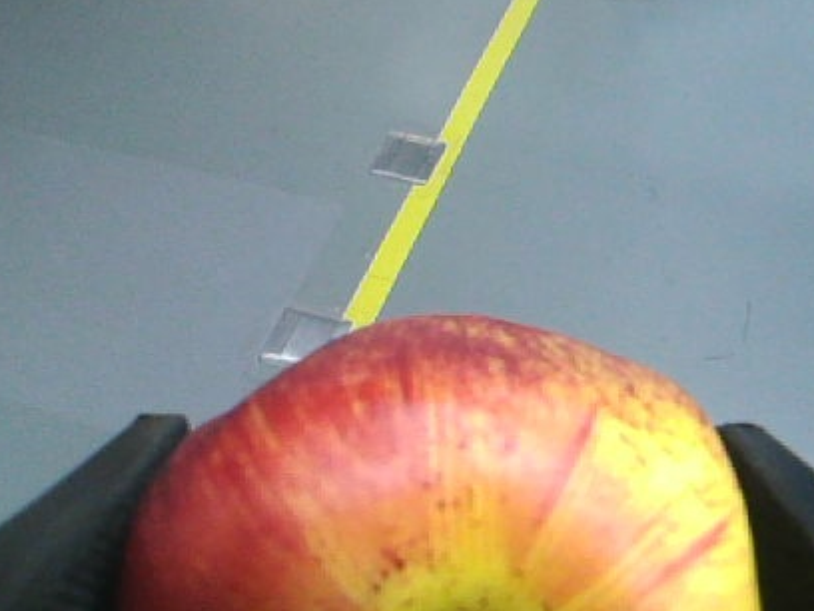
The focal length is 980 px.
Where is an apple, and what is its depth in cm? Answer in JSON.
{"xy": [463, 536], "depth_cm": 9.3}
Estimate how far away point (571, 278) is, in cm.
163.4
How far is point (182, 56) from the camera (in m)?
2.098
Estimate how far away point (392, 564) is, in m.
0.093
